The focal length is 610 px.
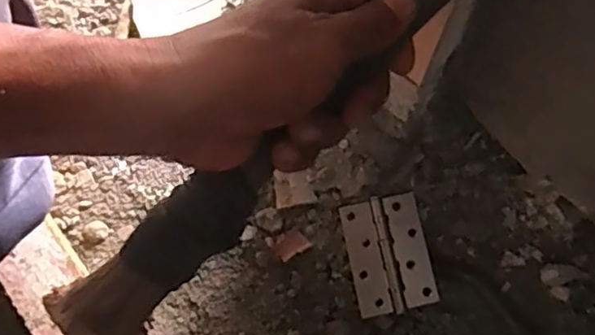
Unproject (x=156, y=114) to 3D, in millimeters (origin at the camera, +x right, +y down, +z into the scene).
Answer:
(-58, -22, 252)

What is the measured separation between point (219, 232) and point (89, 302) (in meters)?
0.067

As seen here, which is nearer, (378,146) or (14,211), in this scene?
(14,211)

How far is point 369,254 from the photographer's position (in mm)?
552

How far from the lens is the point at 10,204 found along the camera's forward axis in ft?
1.177

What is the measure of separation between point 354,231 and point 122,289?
29.8 centimetres

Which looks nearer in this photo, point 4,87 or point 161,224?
point 4,87

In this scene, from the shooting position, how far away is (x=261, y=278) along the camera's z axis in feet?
1.846

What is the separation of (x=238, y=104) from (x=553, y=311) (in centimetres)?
41.4

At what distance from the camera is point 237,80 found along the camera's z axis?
0.819ft

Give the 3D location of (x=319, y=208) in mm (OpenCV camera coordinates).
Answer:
(21, 37, 561)

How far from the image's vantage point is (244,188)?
0.950 ft

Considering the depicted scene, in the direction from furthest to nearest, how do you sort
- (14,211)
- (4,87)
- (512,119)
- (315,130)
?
1. (512,119)
2. (14,211)
3. (315,130)
4. (4,87)

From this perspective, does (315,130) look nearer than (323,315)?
Yes

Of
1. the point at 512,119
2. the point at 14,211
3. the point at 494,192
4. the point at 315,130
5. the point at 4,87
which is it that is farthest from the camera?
the point at 494,192

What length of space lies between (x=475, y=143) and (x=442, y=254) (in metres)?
0.109

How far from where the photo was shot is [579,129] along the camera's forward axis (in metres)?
0.446

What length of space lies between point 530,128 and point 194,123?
310 millimetres

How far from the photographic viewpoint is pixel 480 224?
0.558m

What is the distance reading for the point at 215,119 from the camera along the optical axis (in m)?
0.258

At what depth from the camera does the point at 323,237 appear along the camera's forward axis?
0.561 metres

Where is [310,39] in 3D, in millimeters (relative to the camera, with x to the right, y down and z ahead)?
(6, -53, 252)

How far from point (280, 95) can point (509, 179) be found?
35.8 cm
